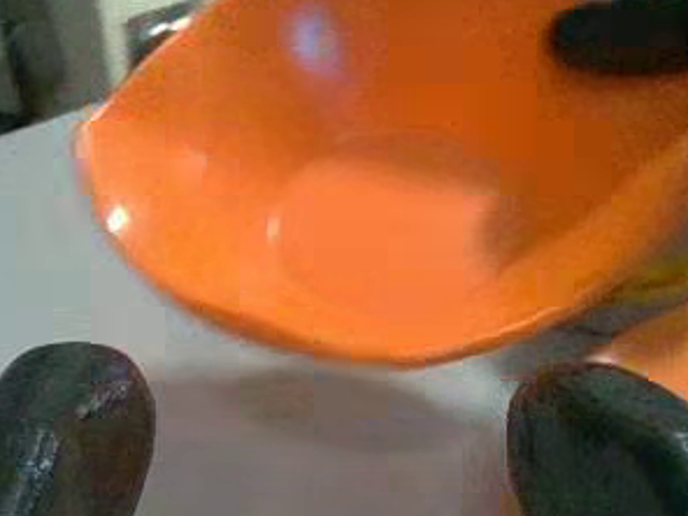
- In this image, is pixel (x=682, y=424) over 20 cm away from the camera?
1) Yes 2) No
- 2
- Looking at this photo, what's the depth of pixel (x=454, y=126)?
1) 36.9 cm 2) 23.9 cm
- 1
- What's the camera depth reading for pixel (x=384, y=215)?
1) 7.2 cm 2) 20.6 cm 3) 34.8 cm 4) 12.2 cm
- 3
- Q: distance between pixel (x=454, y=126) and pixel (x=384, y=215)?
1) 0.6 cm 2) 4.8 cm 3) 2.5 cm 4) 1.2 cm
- 2
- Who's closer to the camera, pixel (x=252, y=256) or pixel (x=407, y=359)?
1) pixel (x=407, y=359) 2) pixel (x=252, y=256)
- 1
